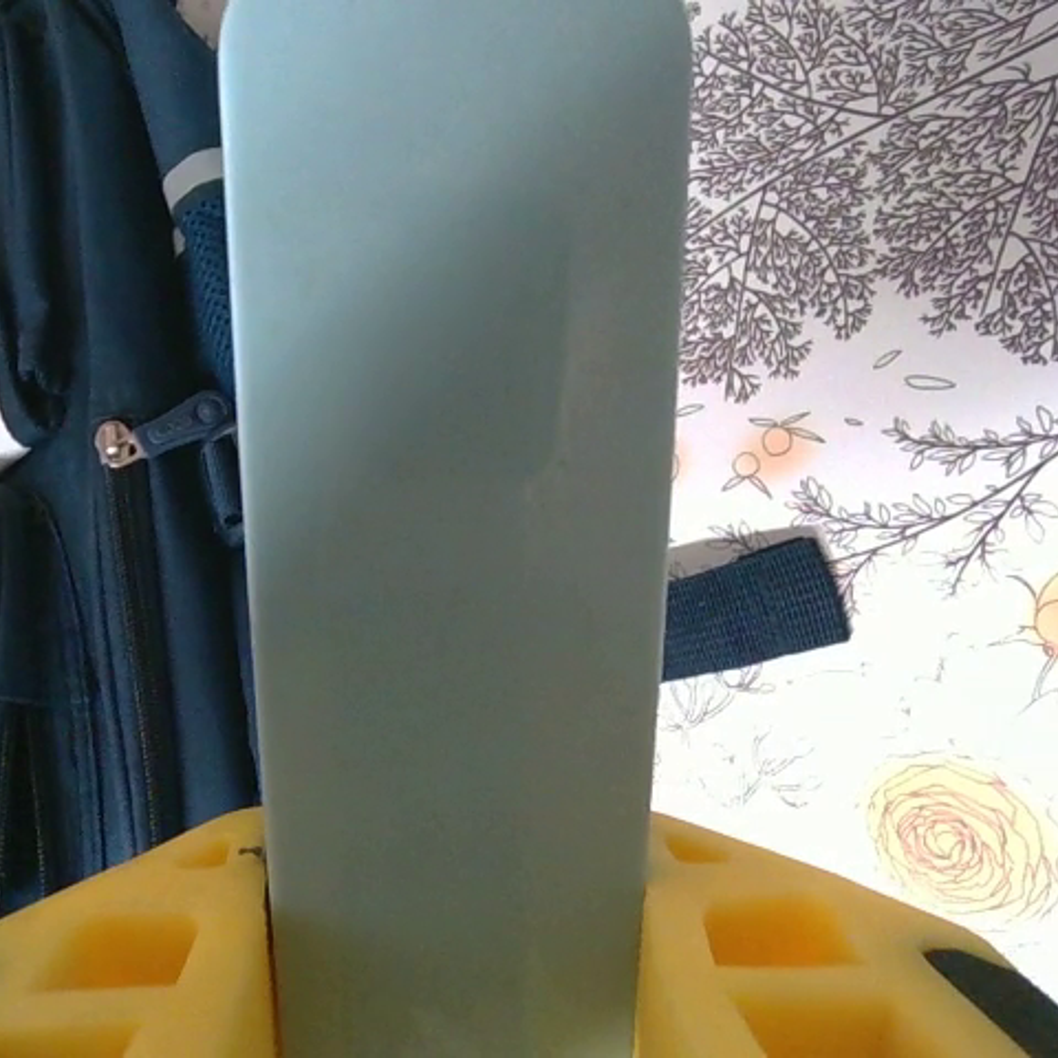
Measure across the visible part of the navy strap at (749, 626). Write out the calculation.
Real span ~ 2.4 cm
Opposite edges: (734, 563), (758, 662)
Apparent span = sqrt((758 - 734)**2 + (662 - 563)**2) = 102 px
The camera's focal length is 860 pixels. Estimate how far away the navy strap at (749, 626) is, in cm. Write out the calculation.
Depth = focal length * real span / apparent span = 860 * 2.4 / 102 = 20.2 cm
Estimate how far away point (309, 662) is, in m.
0.067
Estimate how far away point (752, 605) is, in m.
0.202
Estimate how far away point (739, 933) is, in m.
0.071
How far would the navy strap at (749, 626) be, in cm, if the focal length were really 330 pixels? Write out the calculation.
Depth = focal length * real span / apparent span = 330 * 2.4 / 102 = 7.8 cm
